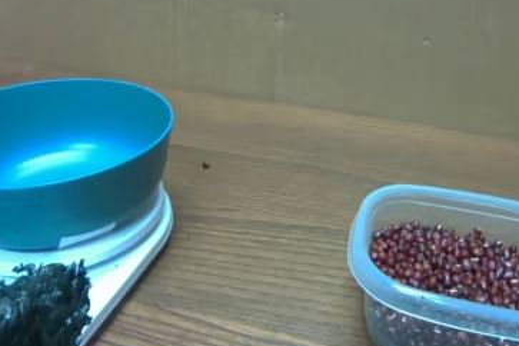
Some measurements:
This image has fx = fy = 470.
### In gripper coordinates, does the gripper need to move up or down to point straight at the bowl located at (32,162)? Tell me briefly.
It's down in the gripper's frame.

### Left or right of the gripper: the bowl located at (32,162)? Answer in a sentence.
Measured against the claw, the bowl located at (32,162) lies left.

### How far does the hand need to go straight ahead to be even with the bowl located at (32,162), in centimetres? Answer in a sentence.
To be level with the bowl located at (32,162), the gripper must still advance 25.3 cm.

